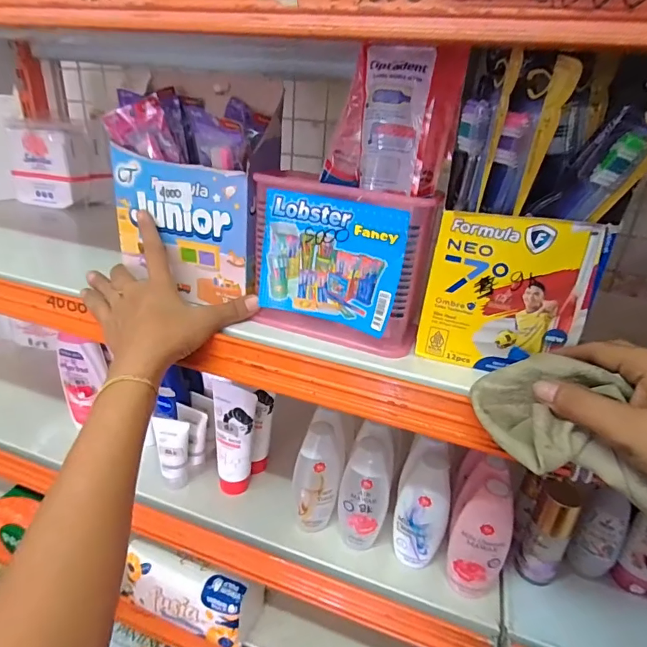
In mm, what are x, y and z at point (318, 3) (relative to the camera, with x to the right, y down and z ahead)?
(-3, -184, 248)

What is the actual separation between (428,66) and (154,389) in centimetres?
29.9

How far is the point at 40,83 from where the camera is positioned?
0.773m

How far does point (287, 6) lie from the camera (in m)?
0.253

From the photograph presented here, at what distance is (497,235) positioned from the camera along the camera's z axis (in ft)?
0.985

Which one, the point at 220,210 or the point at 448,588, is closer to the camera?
the point at 220,210

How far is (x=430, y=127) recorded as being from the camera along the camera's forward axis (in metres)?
0.318

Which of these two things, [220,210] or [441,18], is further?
[220,210]

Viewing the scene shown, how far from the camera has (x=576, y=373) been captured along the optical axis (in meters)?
0.275

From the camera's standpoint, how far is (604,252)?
0.961 ft

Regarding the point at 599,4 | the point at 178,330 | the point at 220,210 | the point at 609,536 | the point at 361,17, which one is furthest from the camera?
the point at 609,536

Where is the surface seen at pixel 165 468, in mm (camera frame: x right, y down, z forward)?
(-188, 173, 517)

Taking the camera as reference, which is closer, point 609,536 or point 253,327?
point 253,327

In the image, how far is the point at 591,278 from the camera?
29.9cm

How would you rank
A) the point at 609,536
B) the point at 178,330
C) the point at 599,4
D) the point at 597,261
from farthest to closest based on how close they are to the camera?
the point at 609,536 → the point at 178,330 → the point at 597,261 → the point at 599,4

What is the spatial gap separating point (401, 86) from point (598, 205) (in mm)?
155

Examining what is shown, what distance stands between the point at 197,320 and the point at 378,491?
0.251 meters

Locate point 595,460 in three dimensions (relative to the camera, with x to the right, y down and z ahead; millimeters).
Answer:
(161, 81, 257)

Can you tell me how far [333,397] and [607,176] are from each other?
9.33 inches

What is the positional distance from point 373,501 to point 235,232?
29.9 cm

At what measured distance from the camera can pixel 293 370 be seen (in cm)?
35.4

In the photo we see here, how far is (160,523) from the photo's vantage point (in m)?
0.496

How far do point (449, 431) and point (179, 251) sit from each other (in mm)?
283
